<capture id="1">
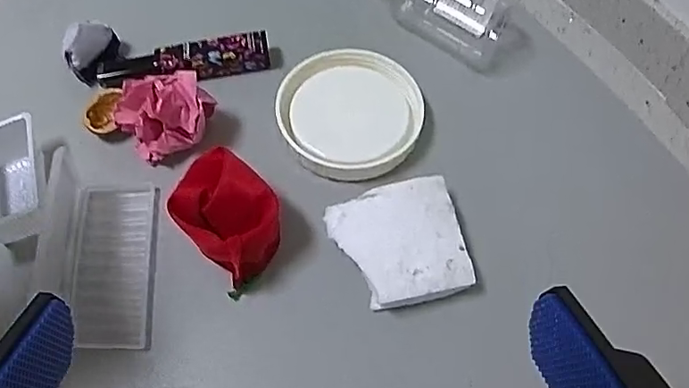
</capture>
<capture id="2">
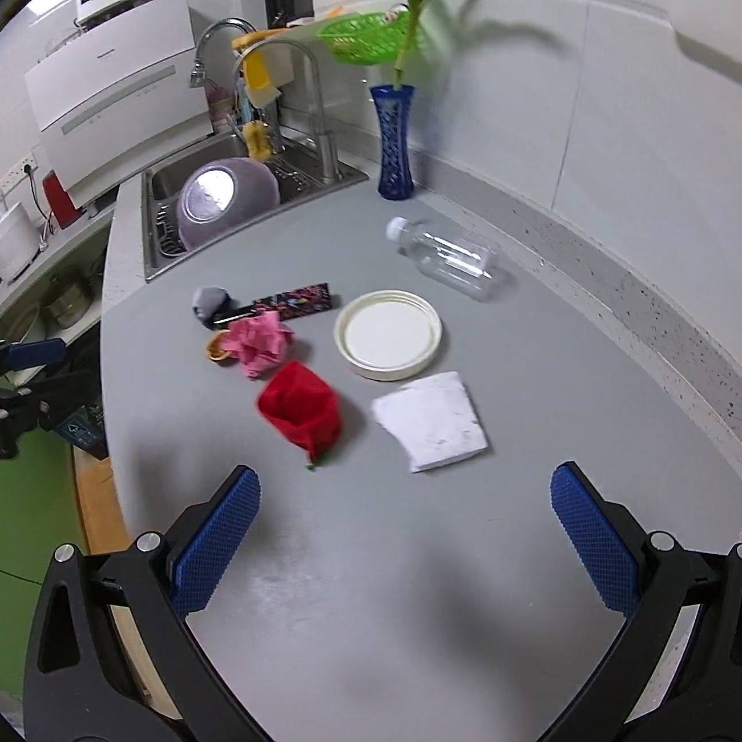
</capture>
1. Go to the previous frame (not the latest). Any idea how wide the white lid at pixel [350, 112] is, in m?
0.10 meters.
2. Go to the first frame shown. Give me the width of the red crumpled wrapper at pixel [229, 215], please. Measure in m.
0.07 meters.
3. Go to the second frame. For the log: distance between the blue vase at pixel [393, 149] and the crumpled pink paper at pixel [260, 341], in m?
0.33 meters.
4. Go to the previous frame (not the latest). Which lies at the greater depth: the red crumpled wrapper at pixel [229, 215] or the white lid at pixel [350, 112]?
The white lid.
